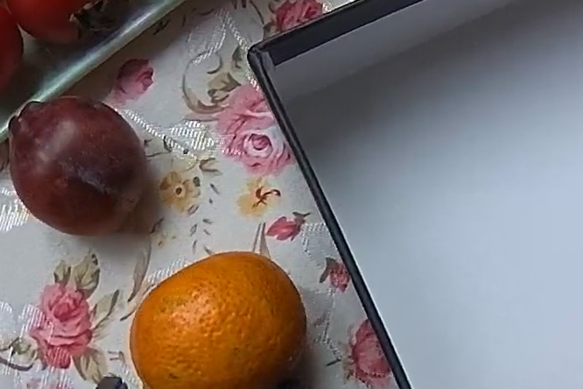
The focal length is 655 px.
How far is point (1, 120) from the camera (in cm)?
19.2
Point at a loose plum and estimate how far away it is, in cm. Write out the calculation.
Location: (77, 167)
Edge pixels: (8, 167), (146, 167)
Apparent size = 146 − 8 = 138 px
Physical size ≈ 3.7 cm
Distance from the camera = focal length × physical size ÷ apparent size = 655 × 3.7 ÷ 138 = 17.6 cm
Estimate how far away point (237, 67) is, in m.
0.186
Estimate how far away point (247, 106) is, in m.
0.184
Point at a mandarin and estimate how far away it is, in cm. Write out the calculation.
Location: (217, 331)
Edge pixels: (137, 375), (300, 294)
Apparent size = √((300 − 137)² + (375 − 294)²) = 182 px
Physical size ≈ 3.7 cm
Distance from the camera = focal length × physical size ÷ apparent size = 655 × 3.7 ÷ 182 = 13.3 cm
